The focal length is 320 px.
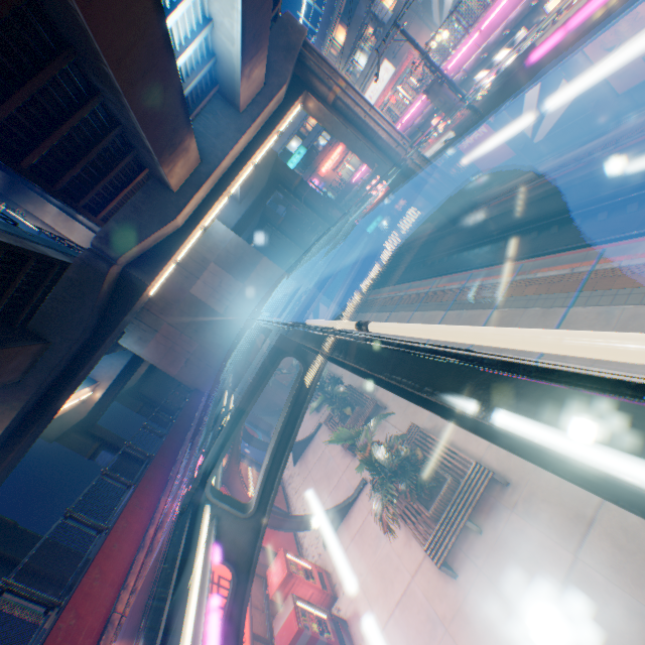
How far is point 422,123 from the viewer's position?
1919cm

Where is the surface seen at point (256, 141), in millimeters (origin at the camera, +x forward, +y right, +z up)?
(18359, -3758, 10298)

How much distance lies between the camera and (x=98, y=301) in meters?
15.4

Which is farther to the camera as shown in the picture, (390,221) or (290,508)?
(290,508)

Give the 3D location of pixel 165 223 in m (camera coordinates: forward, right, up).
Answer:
(15.93, -7.74, 4.90)

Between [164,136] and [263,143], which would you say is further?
[263,143]

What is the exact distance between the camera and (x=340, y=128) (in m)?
20.0

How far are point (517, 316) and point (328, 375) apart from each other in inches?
556

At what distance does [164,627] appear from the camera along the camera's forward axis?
9.31ft

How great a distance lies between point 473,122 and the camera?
4277 mm

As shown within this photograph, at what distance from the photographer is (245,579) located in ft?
15.3

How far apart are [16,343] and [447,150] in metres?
16.5

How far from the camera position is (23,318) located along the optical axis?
14148 millimetres

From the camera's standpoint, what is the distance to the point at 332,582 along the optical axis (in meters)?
11.0

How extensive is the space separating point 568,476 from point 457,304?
15.6 meters

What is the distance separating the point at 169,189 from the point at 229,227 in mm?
14254

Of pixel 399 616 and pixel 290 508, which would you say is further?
pixel 290 508

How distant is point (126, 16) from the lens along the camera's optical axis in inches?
294

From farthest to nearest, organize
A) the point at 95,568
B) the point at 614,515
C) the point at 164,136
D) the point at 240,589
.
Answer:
the point at 164,136
the point at 95,568
the point at 614,515
the point at 240,589

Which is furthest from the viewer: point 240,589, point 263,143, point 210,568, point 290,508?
point 263,143

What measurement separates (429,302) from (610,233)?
782 centimetres

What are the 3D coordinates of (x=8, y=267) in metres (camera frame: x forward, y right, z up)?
(12.19, -11.86, 2.08)

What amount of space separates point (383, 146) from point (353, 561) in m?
20.9
